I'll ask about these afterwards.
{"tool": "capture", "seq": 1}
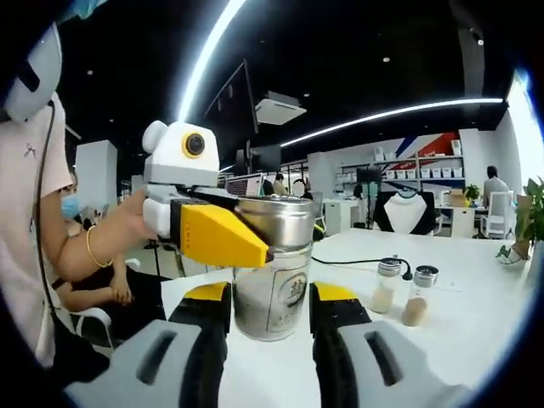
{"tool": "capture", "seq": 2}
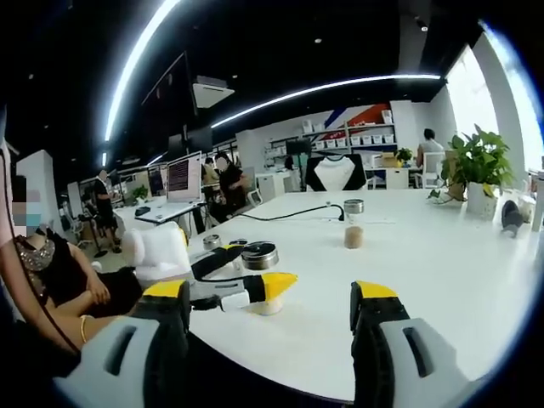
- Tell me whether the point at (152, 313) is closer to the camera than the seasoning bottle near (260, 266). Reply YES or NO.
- YES
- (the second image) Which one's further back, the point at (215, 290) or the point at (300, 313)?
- the point at (300, 313)
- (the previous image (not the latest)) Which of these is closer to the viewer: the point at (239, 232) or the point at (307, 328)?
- the point at (239, 232)
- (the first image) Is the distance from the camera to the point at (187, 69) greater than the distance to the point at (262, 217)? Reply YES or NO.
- YES
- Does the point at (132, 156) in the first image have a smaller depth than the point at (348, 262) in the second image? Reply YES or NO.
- NO
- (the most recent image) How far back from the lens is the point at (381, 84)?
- 330.0 centimetres
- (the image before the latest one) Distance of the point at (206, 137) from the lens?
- 16.3 centimetres
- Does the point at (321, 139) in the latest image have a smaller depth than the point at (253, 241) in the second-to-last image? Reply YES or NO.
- NO
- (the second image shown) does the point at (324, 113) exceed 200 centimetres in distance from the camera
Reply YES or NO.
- YES
